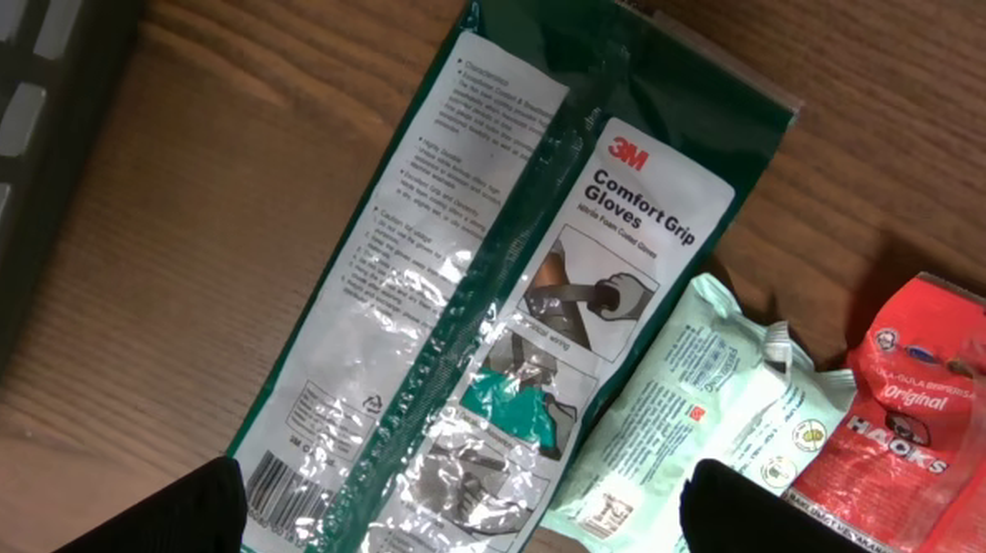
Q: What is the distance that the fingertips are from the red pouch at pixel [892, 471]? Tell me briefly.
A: 20.4cm, roughly.
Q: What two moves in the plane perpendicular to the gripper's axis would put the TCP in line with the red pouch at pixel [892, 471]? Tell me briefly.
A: Move 16.8cm to the right and 7.8cm down.
